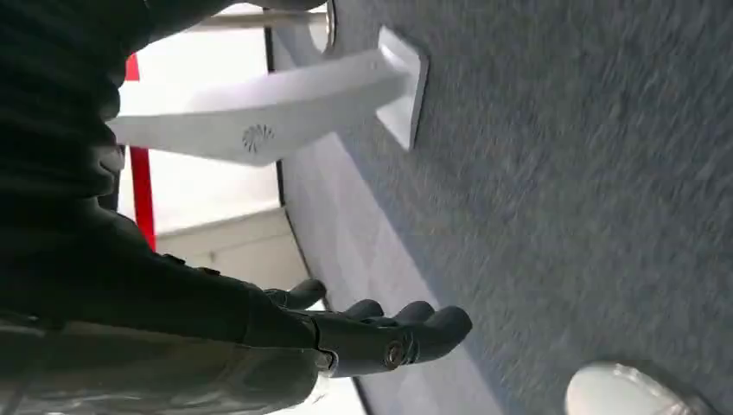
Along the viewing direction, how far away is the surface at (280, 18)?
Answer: In camera coordinates, the surface at (280, 18) has a depth of 6.3ft.
